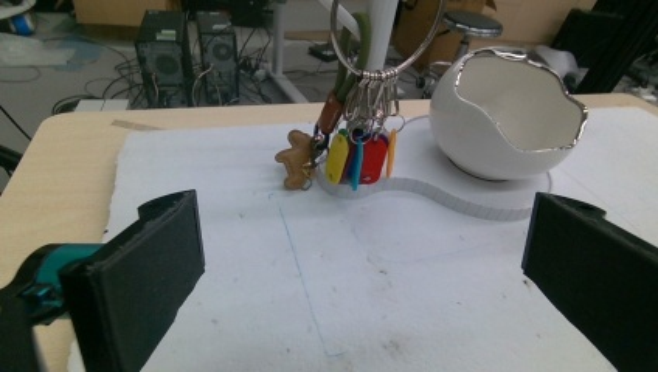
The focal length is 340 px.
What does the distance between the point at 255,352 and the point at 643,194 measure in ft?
1.455

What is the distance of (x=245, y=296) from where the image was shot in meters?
0.221

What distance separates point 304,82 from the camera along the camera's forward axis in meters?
1.957

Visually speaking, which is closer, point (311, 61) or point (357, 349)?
point (357, 349)

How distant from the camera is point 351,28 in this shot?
228mm

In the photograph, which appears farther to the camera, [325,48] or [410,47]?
[410,47]

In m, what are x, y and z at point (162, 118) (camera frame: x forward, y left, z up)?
(0.397, 0.198, 0.080)

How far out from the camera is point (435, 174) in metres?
0.329

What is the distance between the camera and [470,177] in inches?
13.15

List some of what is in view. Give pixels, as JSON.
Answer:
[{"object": "metal ring", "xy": [379, 75]}]

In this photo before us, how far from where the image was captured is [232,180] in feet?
1.000

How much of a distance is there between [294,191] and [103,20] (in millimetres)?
2333

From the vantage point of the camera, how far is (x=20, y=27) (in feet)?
6.395

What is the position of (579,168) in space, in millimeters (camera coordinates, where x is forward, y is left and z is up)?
(401, -300, 22)

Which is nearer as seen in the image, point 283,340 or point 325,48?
point 283,340

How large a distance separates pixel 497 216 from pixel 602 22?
3346mm

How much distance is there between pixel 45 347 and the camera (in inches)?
7.68

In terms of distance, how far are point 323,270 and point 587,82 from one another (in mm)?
1503
